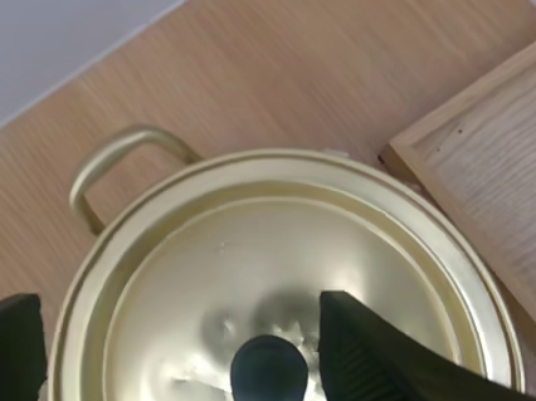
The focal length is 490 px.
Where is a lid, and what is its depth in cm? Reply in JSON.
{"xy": [200, 280], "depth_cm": 18.9}
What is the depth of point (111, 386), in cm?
18.4
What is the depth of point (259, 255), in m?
0.188
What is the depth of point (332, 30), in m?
0.276
